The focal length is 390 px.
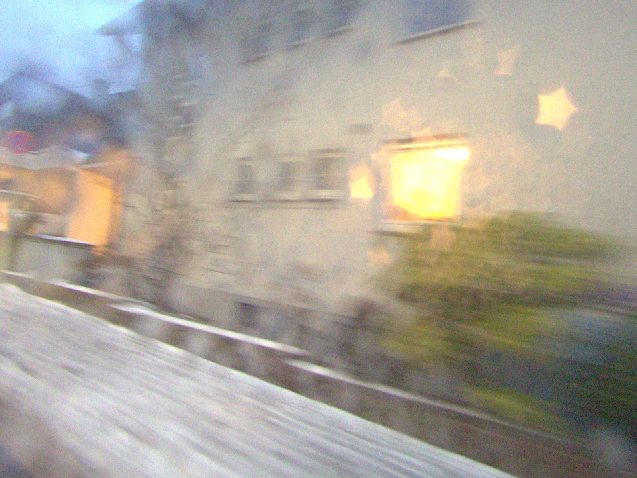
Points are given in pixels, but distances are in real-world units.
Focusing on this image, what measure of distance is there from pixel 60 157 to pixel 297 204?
9.34 m

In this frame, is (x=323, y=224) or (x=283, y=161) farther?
(x=283, y=161)

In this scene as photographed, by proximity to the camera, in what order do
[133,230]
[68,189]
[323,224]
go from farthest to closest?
[68,189], [133,230], [323,224]

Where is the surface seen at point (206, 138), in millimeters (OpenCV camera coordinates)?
(-2399, -2080, 8610)

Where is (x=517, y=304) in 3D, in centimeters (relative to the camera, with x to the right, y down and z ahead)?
(174, 55, 336)

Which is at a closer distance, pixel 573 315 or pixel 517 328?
pixel 517 328

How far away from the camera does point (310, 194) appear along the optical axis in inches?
262

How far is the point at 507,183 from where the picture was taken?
476 centimetres

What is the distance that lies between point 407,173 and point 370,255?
51.0 inches

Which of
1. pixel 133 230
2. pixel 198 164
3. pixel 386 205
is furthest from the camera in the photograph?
pixel 133 230

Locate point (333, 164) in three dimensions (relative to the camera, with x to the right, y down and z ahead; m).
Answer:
(0.24, -1.15, 6.34)

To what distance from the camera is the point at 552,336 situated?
2.68m

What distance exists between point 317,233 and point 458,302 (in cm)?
319

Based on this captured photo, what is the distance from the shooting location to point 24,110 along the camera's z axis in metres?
14.1

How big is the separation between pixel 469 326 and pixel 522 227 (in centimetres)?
117

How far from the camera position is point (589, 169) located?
13.9ft

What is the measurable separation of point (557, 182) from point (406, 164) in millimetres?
2048

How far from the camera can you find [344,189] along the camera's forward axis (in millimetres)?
6194

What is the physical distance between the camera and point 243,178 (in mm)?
7832

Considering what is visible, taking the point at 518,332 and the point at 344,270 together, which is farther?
the point at 344,270

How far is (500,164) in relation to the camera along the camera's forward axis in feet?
15.8

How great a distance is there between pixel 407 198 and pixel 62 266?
23.5ft

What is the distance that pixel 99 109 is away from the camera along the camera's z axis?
622cm
